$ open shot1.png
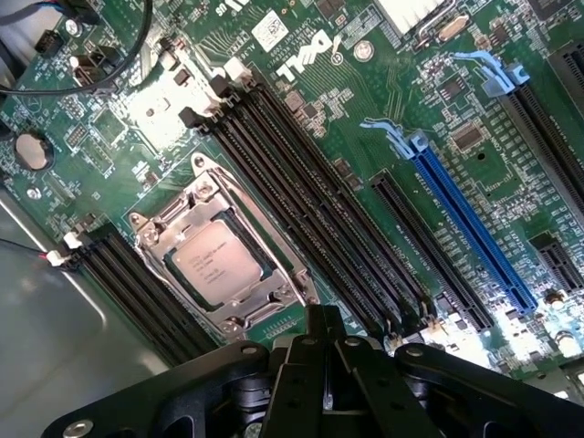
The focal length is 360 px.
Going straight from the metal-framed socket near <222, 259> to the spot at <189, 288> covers 3.5 cm.
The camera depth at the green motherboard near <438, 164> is 14.8 cm.
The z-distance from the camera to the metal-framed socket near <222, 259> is 19.1 cm.
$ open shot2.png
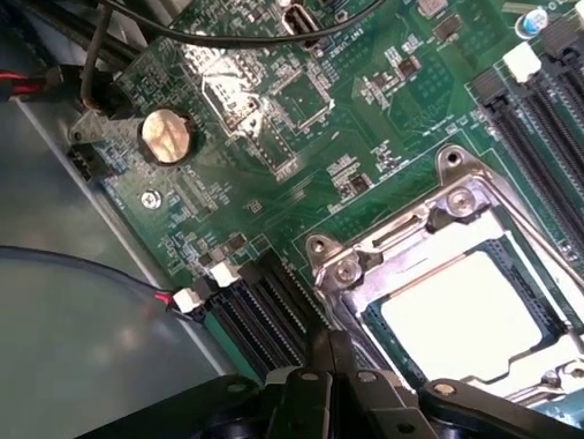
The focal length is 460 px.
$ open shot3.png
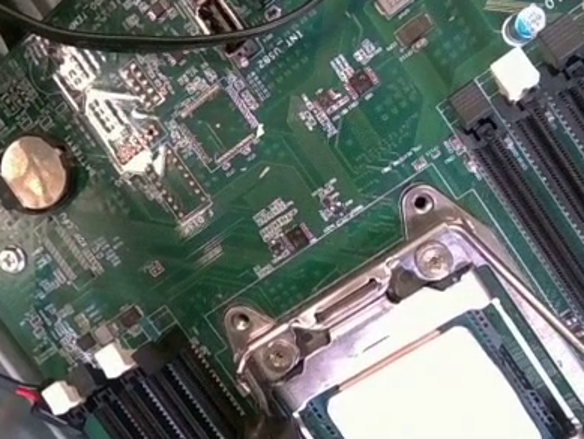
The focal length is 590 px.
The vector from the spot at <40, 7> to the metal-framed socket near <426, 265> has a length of 13.0 cm.
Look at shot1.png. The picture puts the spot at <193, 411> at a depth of 8.8 cm.
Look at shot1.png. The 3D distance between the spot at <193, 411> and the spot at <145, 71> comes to 15.5 cm.
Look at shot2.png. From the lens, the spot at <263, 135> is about 16.4 cm away.
